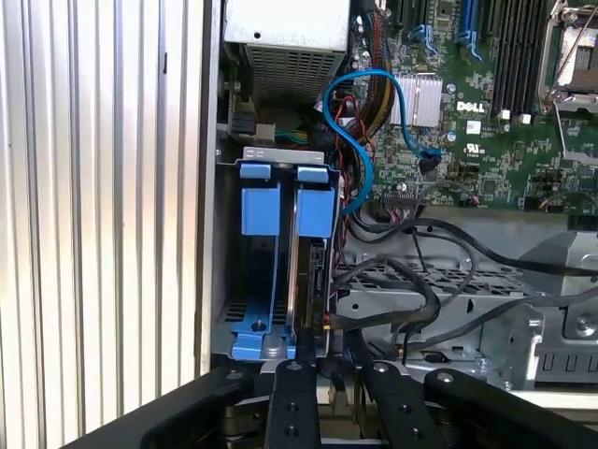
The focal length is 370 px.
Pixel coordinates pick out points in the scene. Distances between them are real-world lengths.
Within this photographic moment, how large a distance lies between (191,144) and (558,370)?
366 mm

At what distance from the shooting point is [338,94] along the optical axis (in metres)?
0.31

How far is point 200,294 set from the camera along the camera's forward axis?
197 mm

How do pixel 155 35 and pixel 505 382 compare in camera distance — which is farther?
pixel 155 35

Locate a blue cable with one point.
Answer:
(368, 166)

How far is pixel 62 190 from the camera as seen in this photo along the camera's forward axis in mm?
337

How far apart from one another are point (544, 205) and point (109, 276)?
0.42m

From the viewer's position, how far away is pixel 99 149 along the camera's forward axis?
0.34 meters

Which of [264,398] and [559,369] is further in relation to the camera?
[559,369]

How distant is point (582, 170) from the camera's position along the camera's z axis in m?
0.36

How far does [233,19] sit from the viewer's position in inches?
7.14

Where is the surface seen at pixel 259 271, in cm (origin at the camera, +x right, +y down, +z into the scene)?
(-3.6, 3.9, 34.5)

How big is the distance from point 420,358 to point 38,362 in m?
0.35

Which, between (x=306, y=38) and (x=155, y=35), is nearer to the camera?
(x=306, y=38)

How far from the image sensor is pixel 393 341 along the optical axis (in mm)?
274

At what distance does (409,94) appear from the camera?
0.33 metres

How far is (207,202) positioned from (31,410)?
330 mm

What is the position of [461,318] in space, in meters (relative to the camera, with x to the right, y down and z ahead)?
(0.126, 0.069, 0.285)

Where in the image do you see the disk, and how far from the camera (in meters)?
(317, 200), 0.206 meters
